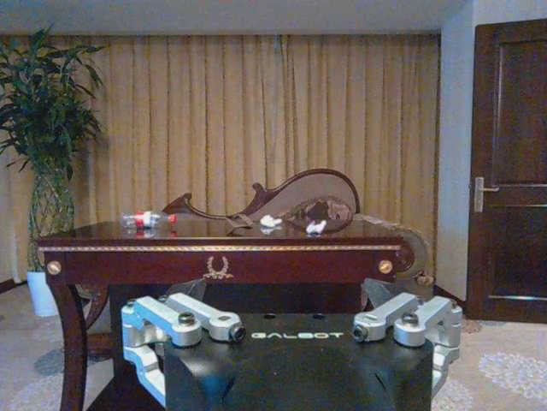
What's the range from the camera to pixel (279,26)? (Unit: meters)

Approximately 2.80 meters

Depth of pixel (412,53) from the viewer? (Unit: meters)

Approximately 3.12 meters

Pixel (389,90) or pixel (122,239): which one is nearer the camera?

Pixel (122,239)

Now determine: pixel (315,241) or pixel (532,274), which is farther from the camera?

Pixel (532,274)

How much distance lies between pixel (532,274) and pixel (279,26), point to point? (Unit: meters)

Approximately 2.65 meters

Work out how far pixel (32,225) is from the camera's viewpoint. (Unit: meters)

Approximately 2.46 meters

